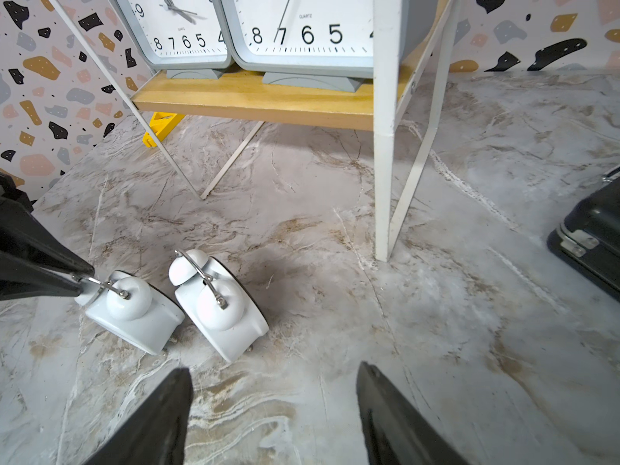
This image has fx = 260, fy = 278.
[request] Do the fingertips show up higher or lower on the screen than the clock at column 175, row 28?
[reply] lower
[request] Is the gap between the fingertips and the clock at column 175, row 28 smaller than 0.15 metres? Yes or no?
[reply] no
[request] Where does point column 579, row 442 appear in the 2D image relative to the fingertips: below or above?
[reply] below
